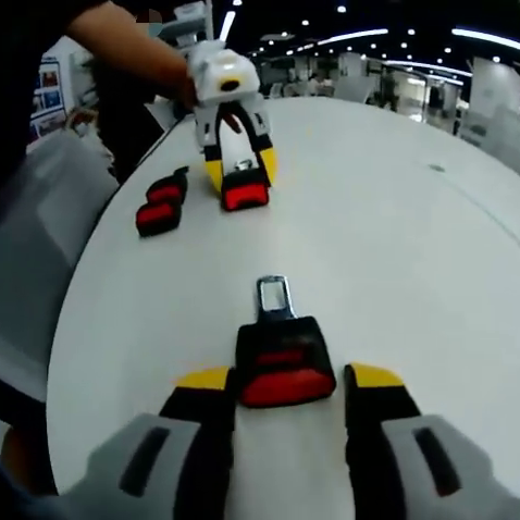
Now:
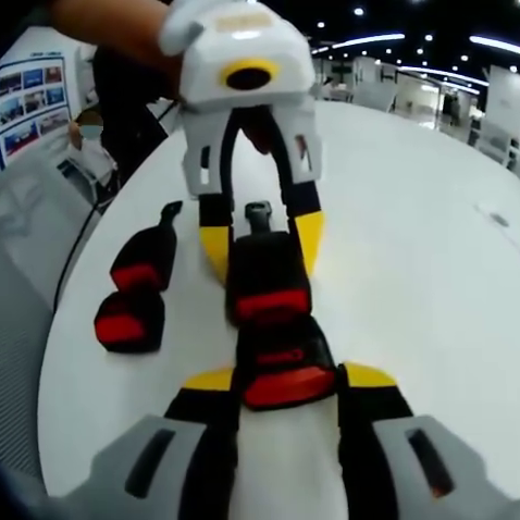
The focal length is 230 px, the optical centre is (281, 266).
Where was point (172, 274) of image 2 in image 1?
[185, 198]
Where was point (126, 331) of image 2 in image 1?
[159, 214]
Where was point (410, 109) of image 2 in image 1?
[397, 102]
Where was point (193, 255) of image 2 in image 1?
[199, 190]
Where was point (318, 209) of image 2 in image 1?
[271, 145]
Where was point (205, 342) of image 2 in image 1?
[207, 221]
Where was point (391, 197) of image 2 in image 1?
[339, 156]
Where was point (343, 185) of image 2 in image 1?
[304, 151]
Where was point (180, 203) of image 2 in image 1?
[186, 167]
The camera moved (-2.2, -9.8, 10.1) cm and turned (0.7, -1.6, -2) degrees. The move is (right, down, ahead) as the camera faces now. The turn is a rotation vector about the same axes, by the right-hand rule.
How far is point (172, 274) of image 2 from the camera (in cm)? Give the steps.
Same point in image 1: (185, 198)
Lens distortion: too large to triangulate
Estimated depth ≈ 18.6 cm
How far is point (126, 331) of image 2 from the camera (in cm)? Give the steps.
Same point in image 1: (159, 214)
Lens distortion: too large to triangulate
Estimated depth ≈ 11.9 cm
